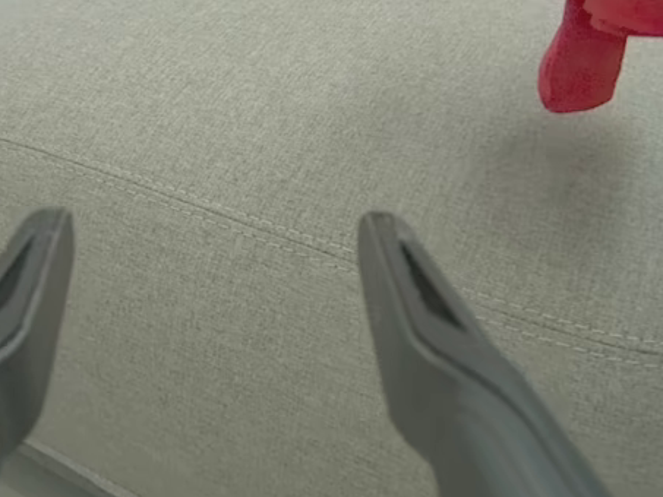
How far do you reckon the spot at pixel <151, 448> is from the seat near <356, 173>? Answer in a sentence.
=> A string stretched from the spot at pixel <151, 448> to the seat near <356, 173> would measure 7.3 inches.
Depth of the spot at pixel <132, 88> from the viewer? Answer in a sentence.
=> The distance from the camera to the spot at pixel <132, 88> is 14.4 inches.
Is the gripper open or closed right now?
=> The gripper is open, with a gap between its fingers.
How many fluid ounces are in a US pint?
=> 16 US fluid ounces
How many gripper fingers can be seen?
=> Two
Please report how much more distance separates the camera from the seat near <356, 173> than from the spot at pixel <3, 319>. Answer in a sentence.
=> The depth gap between the spot at pixel <3, 319> and the farther seat near <356, 173> is 9.9 inches.
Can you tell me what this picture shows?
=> A close view of a grey-beige fabric surface with stitched seams, with two grey gripper fingers in front and part of a red object at the top right.
How far off is the spot at pixel <286, 8> from whoever took this picture? Answer in a sentence.
=> From the lens, the spot at pixel <286, 8> is about 17.1 inches away.
